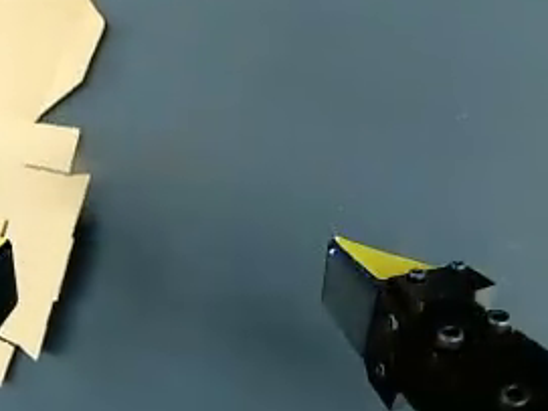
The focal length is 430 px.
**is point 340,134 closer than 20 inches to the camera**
yes

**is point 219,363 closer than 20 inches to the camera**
yes

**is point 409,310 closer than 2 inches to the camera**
no

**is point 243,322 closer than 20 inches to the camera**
yes

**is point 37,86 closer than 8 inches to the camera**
no

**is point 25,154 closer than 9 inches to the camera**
no

